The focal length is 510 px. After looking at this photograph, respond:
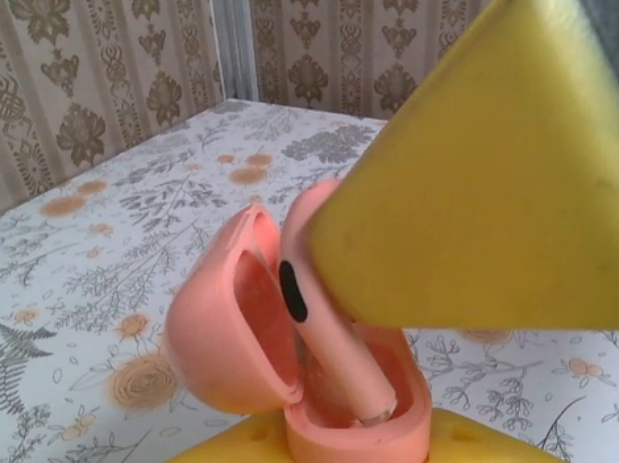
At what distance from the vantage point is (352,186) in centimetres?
5.6

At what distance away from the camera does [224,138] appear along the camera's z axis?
25.63 inches

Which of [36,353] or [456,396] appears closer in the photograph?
[456,396]

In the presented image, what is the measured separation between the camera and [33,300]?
0.392m

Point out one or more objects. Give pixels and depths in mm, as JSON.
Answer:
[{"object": "salmon-pink charging case", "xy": [365, 459], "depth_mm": 63}, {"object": "metal corner post", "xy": [227, 13], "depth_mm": 766}, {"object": "case lid", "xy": [224, 329], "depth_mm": 61}]

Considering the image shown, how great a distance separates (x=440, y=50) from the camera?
66.7 cm

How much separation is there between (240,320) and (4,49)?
57.2cm

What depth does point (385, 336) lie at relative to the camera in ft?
0.250

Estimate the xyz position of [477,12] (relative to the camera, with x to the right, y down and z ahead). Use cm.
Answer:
(20.6, -26.9, 62.2)

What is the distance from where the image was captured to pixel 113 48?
0.632 meters

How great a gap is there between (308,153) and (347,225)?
552 mm

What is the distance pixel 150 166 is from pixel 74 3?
7.41 inches

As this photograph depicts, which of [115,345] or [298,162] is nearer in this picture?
[115,345]

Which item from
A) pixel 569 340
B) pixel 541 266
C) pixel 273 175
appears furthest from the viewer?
pixel 273 175

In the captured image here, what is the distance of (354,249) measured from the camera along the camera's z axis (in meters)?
0.057

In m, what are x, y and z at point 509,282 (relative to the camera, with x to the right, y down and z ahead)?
(0.019, 0.005, 0.048)

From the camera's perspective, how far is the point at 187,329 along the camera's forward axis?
2.50 inches

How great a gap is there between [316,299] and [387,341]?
18 millimetres
